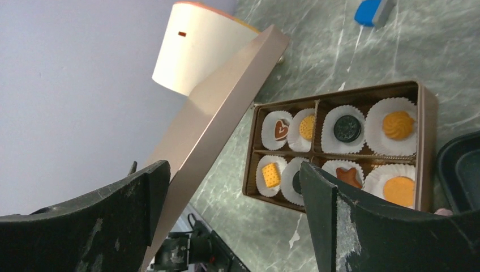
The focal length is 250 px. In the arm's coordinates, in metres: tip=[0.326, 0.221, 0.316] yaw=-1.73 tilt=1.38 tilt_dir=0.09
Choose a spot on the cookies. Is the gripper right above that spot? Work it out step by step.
Cookies: pixel (346, 128)
Going straight down, the gripper lands at: (419, 202)
Offset right in the image: about -0.072 m
Offset up in the image: about 0.124 m
Image right, in the arm's axes = (cos(yaw), sin(yaw)) = (cos(-1.73), sin(-1.73)) = (-0.159, -0.987)
Image up, in the arm's axes = (-sin(yaw), cos(yaw)) = (0.987, -0.159)
Move = offset right * image right + offset up * image up = -0.072 * (-0.159, -0.987) + 0.124 * (0.987, -0.159) = (0.134, 0.051) m
Target = tip + move = (0.326, 0.221) + (0.134, 0.051) = (0.460, 0.272) m
Length of the move = sqrt(0.134^2 + 0.051^2) = 0.143 m
Lined up (within 0.02 m)? 0.143 >= 0.02, so no
